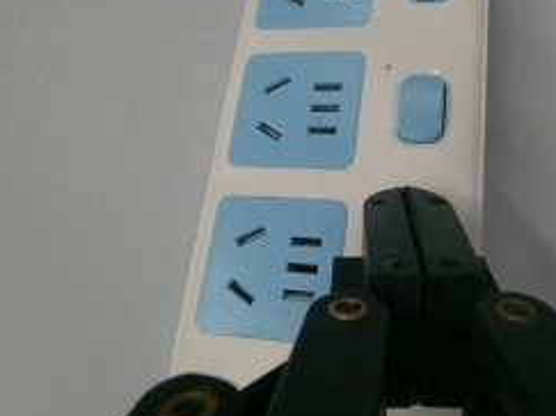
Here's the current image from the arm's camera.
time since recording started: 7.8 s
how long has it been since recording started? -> 7.8 seconds
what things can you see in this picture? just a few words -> a power strip and a black gripper
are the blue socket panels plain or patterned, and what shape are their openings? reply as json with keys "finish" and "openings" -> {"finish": "plain", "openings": "narrow slots"}
What's the range from the camera to the surface at (355,174)? Roughly is fine. Reply in plain English. -> Looking through the camera, the surface at (355,174) is about 12cm away.
Which of the surface at (147,99) and the surface at (220,298) is at the greater distance from the camera? Reply in plain English. -> Checking the surface at (147,99) against the surface at (220,298), the farther from the camera turns out to be the surface at (147,99).
Can you tell if the white power strip seen at (326,113) is more than 9.4cm away from the camera? -> Yes.
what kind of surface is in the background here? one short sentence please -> it's a plain, smooth grey surface.
